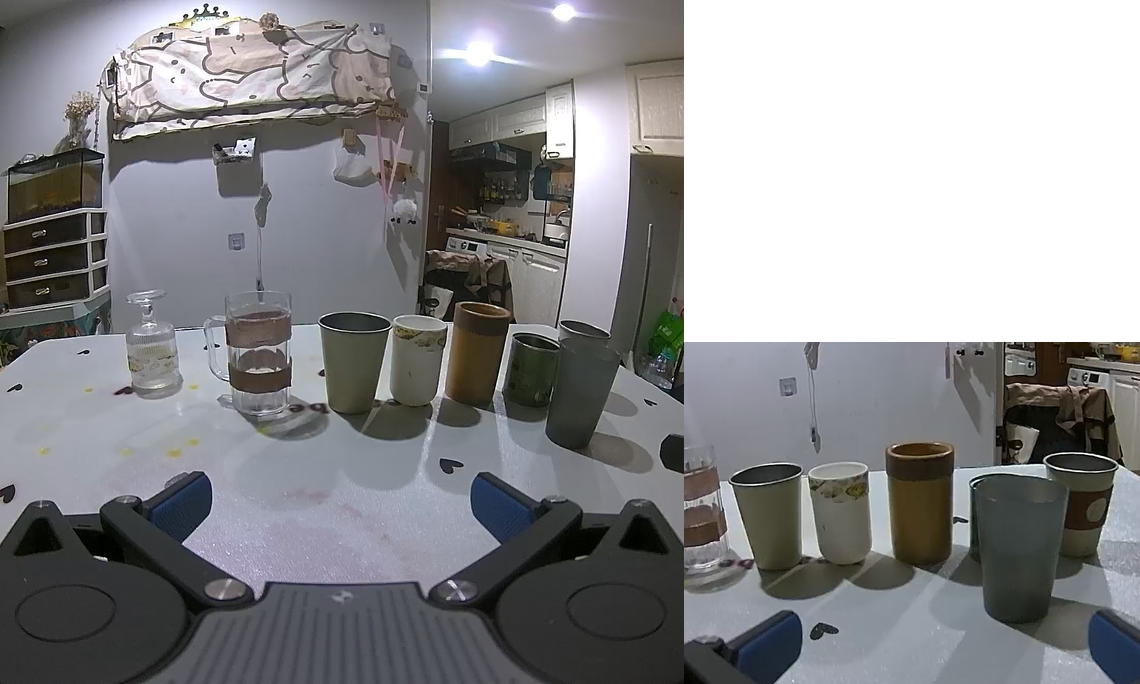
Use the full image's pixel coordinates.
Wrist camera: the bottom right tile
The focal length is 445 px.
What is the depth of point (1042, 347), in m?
3.413
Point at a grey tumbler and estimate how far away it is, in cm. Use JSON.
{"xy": [1020, 547], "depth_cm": 34.0}
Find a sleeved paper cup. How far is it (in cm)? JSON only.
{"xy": [1083, 505], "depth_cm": 44.6}
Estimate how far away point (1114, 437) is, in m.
1.538
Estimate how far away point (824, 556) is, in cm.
47.2
